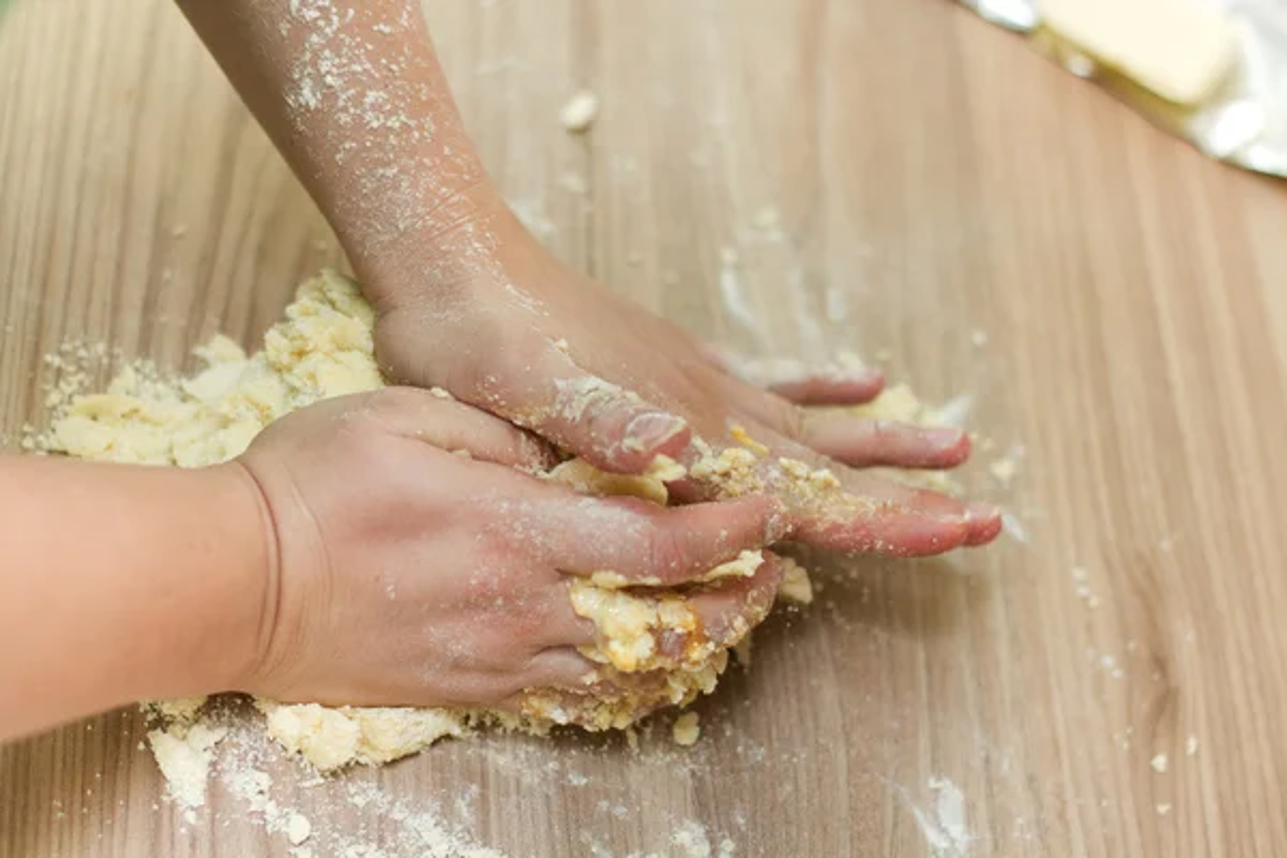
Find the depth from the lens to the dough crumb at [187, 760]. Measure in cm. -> 50.0 cm
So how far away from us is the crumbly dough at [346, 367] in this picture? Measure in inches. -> 20.5 in
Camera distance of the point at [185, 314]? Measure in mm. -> 563 mm
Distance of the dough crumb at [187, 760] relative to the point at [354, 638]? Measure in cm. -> 6.0 cm
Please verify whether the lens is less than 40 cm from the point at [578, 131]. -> no
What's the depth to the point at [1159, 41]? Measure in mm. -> 642 mm
